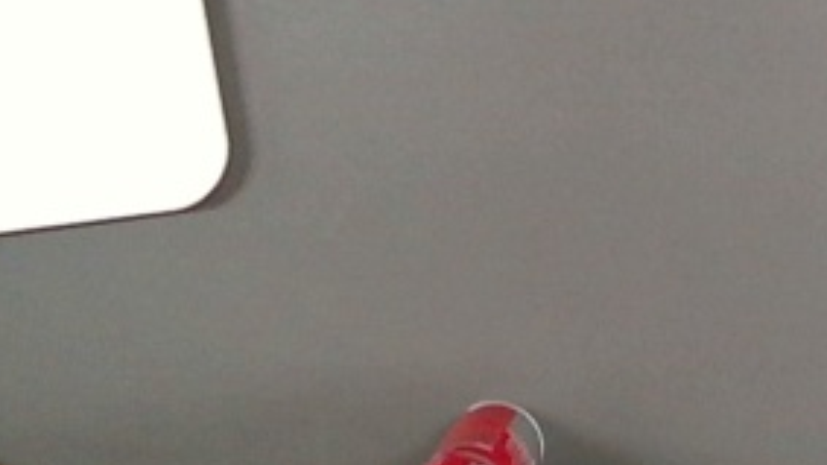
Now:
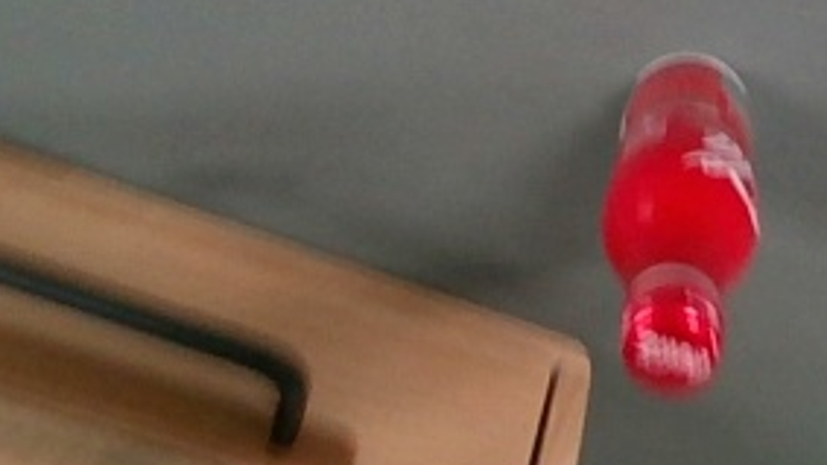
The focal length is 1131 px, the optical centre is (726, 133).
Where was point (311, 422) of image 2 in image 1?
out of view
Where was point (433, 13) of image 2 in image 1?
[309, 371]
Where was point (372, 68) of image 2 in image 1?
[263, 412]
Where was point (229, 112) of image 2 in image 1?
[158, 445]
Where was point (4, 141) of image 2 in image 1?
out of view
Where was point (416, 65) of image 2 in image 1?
[295, 410]
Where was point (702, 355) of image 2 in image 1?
out of view
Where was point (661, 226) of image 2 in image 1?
out of view
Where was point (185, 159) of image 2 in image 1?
out of view
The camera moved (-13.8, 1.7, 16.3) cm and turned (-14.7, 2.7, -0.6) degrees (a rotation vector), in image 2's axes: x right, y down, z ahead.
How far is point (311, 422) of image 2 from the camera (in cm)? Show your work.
Same point in image 1: out of view, so can't triangulate
Estimated depth: about 38.6 cm
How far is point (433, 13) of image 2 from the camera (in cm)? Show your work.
Same point in image 1: (309, 371)
Lens distortion: small
Without the rotation = (309, 371) rotated by (14.7, -2.7, 0.6) degrees = (255, 74)
Disparity in x = 255 - 433 = -178 px
Pixels from centre = 255 - 726 = -471 px
Depth = (focal length * move right - pixels from centre * move ahead) / disparity = (1131 * (-13.8) - (-471) * 16.3) / (-178) = (-15607.8 - (-7677.3)) / (-178) = -7930.5 / (-178) = 44.6 cm
